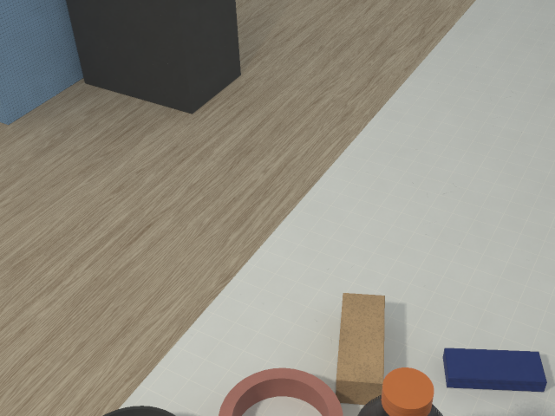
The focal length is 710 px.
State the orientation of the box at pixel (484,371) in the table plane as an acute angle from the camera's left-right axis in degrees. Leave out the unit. 5
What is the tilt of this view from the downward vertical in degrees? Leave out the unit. 51
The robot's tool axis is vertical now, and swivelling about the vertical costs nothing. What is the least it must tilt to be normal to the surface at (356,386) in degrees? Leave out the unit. 90
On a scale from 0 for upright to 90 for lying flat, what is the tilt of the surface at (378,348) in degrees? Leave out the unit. 89
